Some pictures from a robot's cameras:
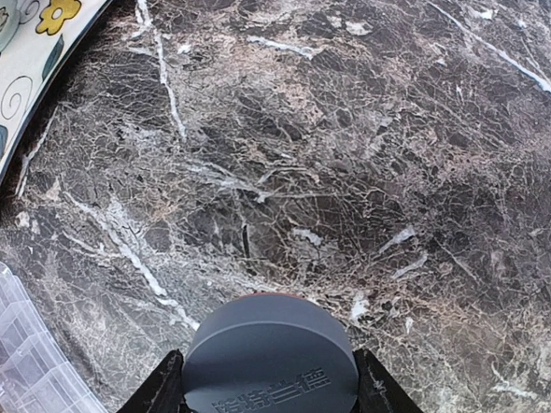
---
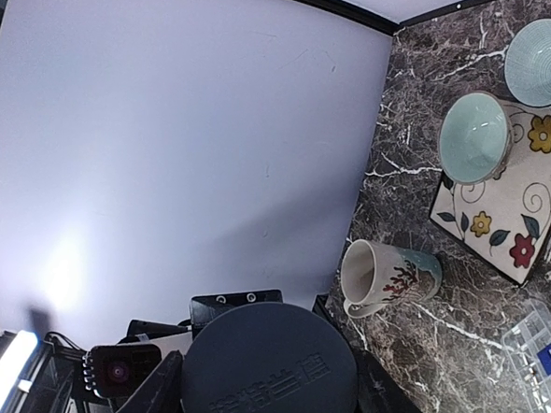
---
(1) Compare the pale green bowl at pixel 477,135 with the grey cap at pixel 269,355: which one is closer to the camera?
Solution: the grey cap
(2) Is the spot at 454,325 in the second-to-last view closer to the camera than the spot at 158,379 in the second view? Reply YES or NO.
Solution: NO
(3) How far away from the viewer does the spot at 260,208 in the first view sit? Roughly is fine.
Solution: 167 millimeters
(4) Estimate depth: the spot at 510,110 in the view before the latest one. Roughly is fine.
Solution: 164 millimeters
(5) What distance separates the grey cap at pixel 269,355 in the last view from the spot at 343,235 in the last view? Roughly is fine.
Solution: 748 millimeters
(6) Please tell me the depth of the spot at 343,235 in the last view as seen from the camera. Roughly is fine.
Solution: 808 millimeters
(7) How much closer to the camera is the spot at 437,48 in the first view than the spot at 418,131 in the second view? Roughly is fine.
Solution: 375 millimeters
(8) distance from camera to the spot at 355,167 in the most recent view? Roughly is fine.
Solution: 759 millimeters
